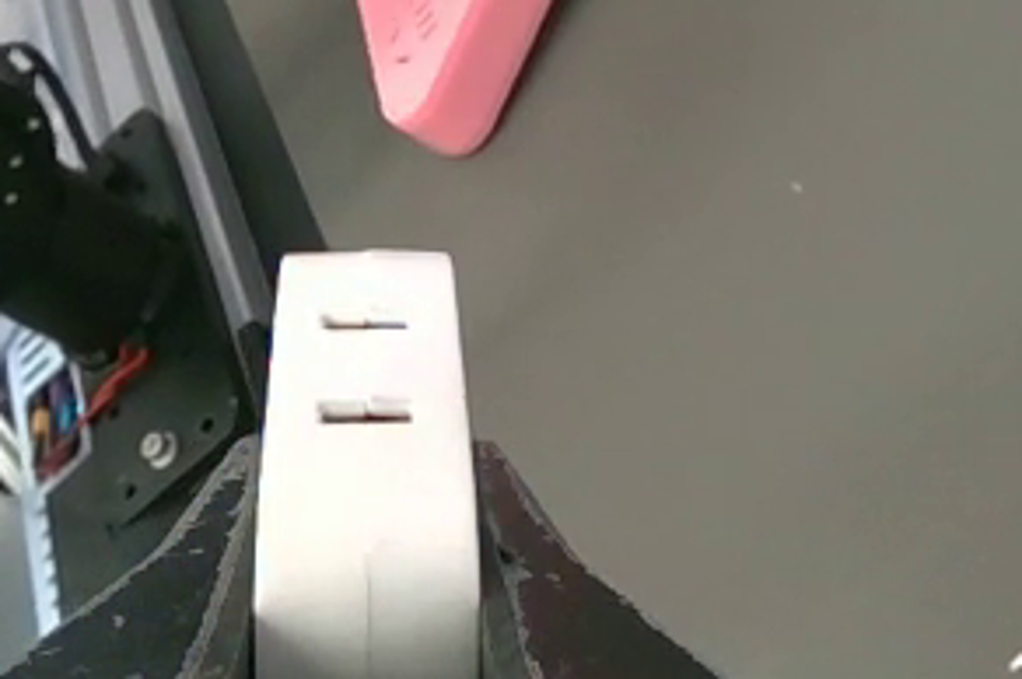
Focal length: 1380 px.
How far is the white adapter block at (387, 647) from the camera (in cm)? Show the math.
True size ~ 1.5 cm
Edge pixels: (257, 647), (477, 647)
Apparent size = 477 - 257 = 220 px
Distance from the camera = focal length * true size / apparent size = 1380 * 1.5 / 220 = 9.4 cm
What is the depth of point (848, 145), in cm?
38.0
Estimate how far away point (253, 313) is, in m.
0.519
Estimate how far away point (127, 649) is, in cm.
9.0
